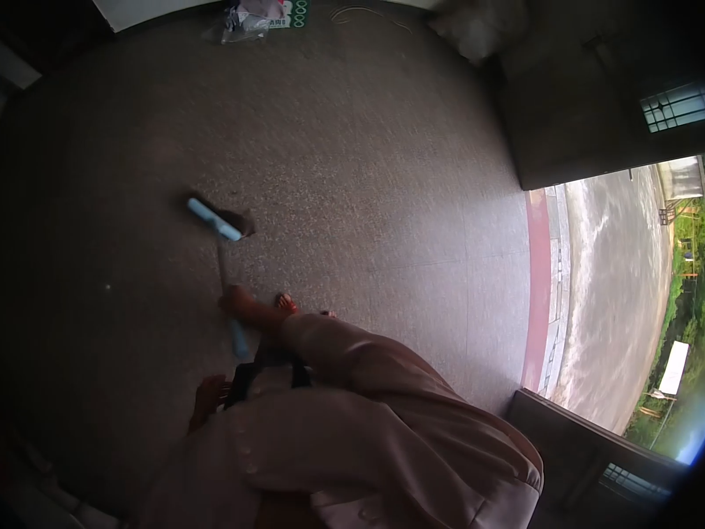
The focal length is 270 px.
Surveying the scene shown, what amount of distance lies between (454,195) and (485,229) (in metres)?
0.30

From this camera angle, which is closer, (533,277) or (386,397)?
(386,397)

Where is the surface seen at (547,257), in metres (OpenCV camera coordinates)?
(1.497, -0.032, 1.690)

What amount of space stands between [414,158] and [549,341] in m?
1.90

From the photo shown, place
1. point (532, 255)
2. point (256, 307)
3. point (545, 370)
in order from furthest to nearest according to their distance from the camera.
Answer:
1. point (545, 370)
2. point (532, 255)
3. point (256, 307)

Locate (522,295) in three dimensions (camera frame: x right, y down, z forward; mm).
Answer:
(1205, 232, 1648)

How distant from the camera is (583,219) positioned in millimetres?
1977

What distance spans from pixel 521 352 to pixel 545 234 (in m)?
0.90

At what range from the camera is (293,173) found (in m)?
1.25

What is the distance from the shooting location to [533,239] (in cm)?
164.6

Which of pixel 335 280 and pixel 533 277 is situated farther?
pixel 533 277

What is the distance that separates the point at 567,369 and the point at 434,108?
2.93m

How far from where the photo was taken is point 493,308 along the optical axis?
1.57m

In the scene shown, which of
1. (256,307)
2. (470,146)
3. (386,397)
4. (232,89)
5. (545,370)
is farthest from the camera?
(545,370)

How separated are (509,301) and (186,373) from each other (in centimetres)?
200.6

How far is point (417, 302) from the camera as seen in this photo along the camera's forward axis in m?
1.42

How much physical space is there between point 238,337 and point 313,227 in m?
0.90

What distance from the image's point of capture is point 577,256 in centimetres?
194.5

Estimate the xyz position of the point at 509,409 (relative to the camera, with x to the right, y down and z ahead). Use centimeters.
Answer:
(132.9, 123.1, 176.6)

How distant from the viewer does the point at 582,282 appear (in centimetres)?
206.4

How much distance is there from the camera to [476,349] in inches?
61.02

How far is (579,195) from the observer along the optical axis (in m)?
1.96

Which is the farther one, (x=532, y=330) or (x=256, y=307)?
(x=532, y=330)
